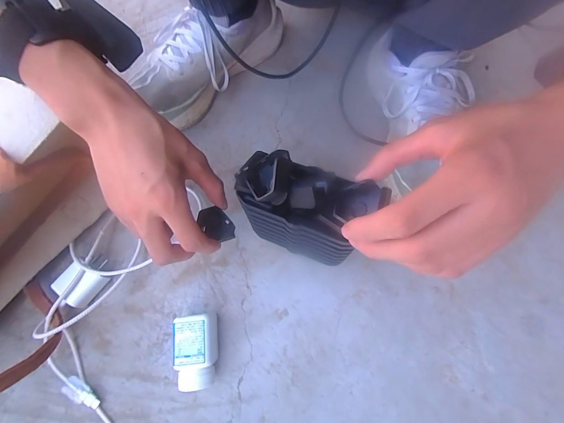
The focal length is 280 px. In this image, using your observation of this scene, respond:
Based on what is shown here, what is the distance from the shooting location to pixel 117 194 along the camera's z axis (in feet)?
0.729

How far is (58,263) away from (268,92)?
1.189 feet

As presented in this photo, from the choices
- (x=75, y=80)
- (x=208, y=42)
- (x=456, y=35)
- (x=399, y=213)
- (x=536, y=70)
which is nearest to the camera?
(x=399, y=213)

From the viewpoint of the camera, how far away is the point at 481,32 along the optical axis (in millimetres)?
234

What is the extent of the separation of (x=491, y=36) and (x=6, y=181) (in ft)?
1.380

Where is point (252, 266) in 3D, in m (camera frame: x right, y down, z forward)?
(-0.037, 0.067, 0.348)

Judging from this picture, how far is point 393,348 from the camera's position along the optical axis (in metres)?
0.314

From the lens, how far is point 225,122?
419mm

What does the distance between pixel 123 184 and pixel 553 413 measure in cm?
46.1

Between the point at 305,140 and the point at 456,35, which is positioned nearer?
the point at 456,35

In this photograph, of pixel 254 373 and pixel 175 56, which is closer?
pixel 254 373

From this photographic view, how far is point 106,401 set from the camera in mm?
304

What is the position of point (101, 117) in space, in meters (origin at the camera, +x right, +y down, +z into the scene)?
(-0.136, -0.071, 0.215)

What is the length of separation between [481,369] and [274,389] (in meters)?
0.222

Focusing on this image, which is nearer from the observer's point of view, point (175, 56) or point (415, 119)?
point (415, 119)

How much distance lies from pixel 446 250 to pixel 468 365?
23.4cm

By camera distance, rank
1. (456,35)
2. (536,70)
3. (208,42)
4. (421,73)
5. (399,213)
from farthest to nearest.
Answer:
1. (536,70)
2. (208,42)
3. (421,73)
4. (456,35)
5. (399,213)

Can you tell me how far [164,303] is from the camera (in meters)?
0.338

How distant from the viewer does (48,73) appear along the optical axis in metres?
0.202

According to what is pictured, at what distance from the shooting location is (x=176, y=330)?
0.290m

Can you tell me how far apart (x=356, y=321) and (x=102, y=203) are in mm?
343

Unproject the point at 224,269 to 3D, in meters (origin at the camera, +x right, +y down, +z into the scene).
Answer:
(-0.070, 0.071, 0.348)

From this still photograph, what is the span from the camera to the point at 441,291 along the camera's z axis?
327 millimetres
